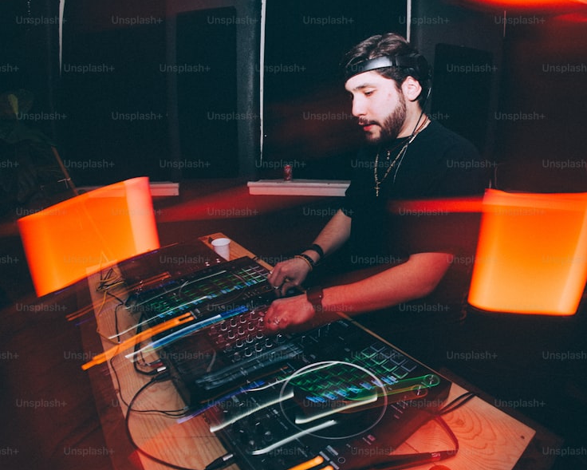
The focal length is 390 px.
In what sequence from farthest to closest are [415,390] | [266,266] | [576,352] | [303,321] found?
[576,352]
[266,266]
[303,321]
[415,390]

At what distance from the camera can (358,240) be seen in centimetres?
191

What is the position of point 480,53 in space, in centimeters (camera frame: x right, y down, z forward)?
(175, -169, 363)

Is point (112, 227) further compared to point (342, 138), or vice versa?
point (342, 138)

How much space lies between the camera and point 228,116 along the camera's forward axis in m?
3.58

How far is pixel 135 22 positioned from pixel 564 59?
4.10 meters

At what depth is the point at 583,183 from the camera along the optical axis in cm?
385

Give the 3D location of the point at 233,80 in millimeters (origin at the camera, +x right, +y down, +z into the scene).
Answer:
(-537, -1385, 3500)

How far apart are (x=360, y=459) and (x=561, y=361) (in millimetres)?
2457

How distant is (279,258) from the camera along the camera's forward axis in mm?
3820

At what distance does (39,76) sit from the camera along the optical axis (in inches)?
169

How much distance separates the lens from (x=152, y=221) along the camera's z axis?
2.38 m

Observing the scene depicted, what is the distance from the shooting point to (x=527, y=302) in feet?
6.15

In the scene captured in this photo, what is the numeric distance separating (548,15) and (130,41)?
154 inches

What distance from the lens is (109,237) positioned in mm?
2216

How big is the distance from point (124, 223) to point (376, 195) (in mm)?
1434

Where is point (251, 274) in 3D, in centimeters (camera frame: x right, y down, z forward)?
(-16, 15, 155)

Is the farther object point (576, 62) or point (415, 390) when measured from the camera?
point (576, 62)

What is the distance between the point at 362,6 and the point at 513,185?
2334 mm

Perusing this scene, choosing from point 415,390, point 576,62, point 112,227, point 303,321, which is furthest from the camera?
point 576,62

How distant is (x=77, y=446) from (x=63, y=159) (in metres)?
3.43

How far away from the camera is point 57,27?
421 cm

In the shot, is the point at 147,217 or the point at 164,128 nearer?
the point at 147,217
